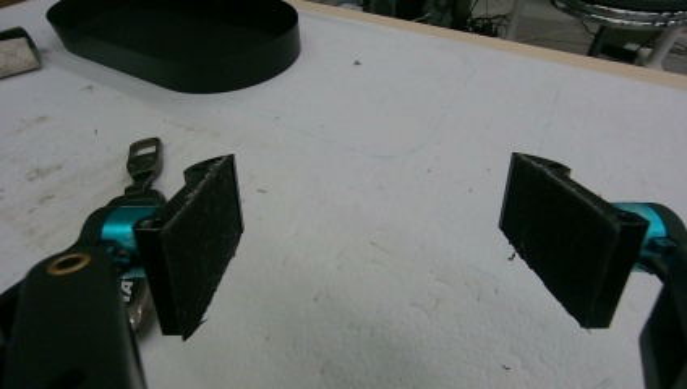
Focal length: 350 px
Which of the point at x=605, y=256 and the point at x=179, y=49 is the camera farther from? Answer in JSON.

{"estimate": "point at x=179, y=49"}

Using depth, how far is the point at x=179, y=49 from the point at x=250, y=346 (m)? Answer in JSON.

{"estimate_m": 0.328}

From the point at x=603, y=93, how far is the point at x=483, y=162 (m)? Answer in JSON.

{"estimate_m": 0.148}

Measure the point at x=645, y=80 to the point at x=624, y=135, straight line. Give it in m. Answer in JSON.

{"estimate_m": 0.096}

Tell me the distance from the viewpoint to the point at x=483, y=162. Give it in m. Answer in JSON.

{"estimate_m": 0.233}

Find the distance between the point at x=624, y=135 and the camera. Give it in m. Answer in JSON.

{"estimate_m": 0.250}

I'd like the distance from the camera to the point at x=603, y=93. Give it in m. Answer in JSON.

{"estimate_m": 0.289}

